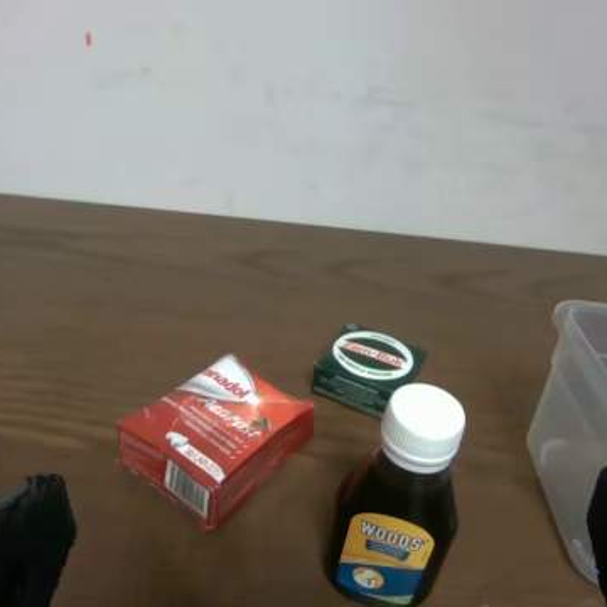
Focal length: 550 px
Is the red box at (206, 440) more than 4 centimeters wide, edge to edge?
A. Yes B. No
A
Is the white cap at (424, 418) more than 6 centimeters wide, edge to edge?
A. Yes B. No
B
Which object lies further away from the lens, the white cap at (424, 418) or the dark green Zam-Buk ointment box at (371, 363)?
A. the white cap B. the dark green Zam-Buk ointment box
B
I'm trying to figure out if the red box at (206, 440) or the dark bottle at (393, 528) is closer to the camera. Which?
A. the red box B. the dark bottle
B
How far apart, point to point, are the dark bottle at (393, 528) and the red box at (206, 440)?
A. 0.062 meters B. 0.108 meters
B
